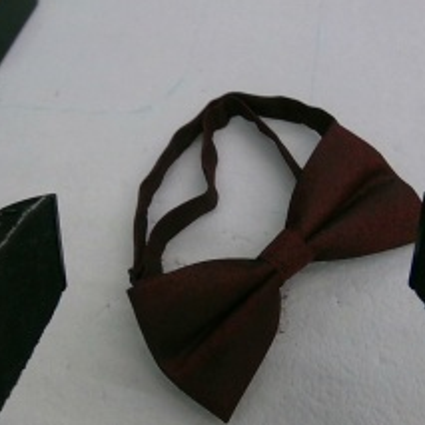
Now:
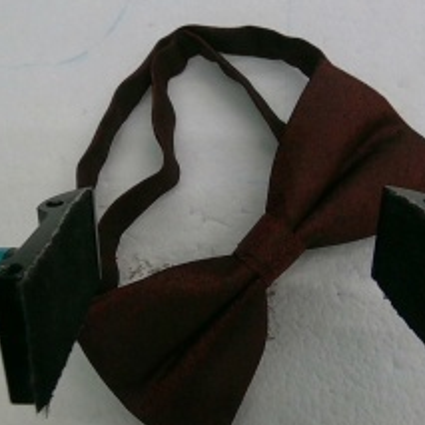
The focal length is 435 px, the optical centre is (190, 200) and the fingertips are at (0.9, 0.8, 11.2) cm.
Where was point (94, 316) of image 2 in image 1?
[142, 291]
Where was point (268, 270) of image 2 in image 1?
[283, 268]
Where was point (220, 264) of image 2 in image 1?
[246, 262]
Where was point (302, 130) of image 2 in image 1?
[315, 170]
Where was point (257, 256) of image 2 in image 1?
[276, 256]
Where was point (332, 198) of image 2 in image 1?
[337, 221]
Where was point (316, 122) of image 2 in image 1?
[326, 165]
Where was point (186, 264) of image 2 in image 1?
[220, 258]
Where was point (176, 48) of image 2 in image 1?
[223, 108]
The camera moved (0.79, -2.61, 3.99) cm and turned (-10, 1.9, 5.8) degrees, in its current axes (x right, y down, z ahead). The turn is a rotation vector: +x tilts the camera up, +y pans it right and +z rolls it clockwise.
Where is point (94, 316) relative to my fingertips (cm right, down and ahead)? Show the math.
In image 1: (142, 291)
Lens distortion: small
With the camera's turn undone = (142, 291) rotated by (10, -1.9, -5.8) degrees = (134, 219)
Shift in y = 219 - 316 = -97 px
Pixels from centre = 219 - 200 = 19 px
Depth = (focal length × move down - pixels from centre × move ahead) / shift = (435 × (-2.61) - 19 × 3.99) / (-97) = (-1135.35 - 75.81) / (-97) = -1211.16 / (-97) = 12.5 cm
Right of the camera = (x - centre x) × depth / focal length = (94 - 190) × 12.5 / 435 = -2.8 cm
Down from the camera = (y - centre y) × depth / focal length = (316 - 200) × 12.5 / 435 = 3.3 cm
From the fingertips = (right, down, depth) - fingertips = (-2.8, 3.3, 12.5) - (0.9, 0.8, 11.2) = (-3.7, 2.5, 1.3) cm
Would closing now pinch that exact spot? no
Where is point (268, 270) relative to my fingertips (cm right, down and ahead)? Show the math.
In image 1: (283, 268)
Lens distortion: small
With the camera's turn undone = (283, 268) rotated by (10, -1.9, -5.8) degrees = (270, 183)
Shift in y = 183 - 270 = -87 px
Pixels from centre = 183 - 200 = -17 px
Depth = (focal length × move down - pixels from centre × move ahead) / shift = (435 × (-2.61) - (-17) × 3.99) / (-87) = (-1135.35 - (-67.83)) / (-87) = -1067.52 / (-87) = 12.3 cm
Right of the camera = (x - centre x) × depth / focal length = (268 - 190) × 12.3 / 435 = 2.2 cm
Down from the camera = (y - centre y) × depth / focal length = (270 - 200) × 12.3 / 435 = 2.0 cm
From the fingertips = (right, down, depth) - fingertips = (2.2, 2.0, 12.3) - (0.9, 0.8, 11.2) = (1.3, 1.2, 1.1) cm
Would closing now pinch that exact spot? maybe
